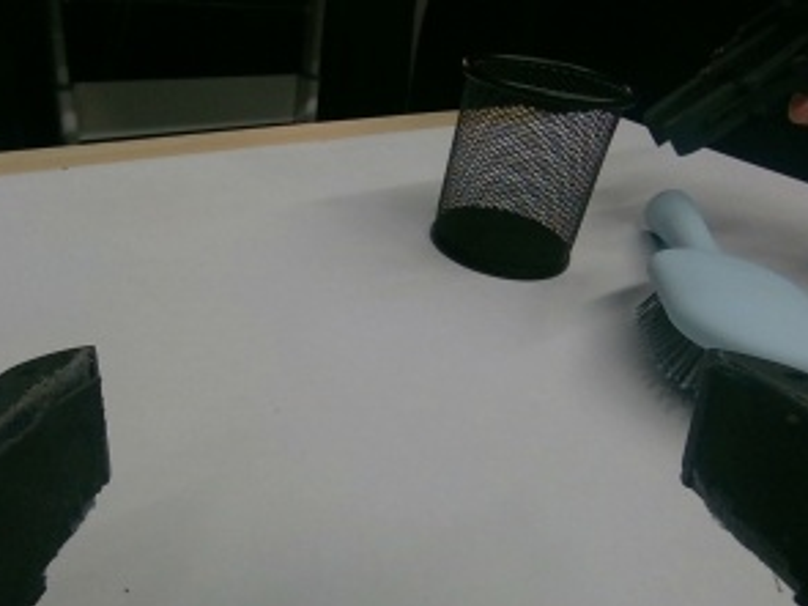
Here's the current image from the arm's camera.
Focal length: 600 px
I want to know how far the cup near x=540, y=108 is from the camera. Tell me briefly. In camera coordinates, the cup near x=540, y=108 has a depth of 27.7 centimetres.
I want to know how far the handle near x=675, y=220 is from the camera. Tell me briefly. In camera coordinates, the handle near x=675, y=220 has a depth of 35.6 centimetres.
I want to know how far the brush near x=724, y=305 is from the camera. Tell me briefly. In camera coordinates, the brush near x=724, y=305 has a depth of 23.4 centimetres.
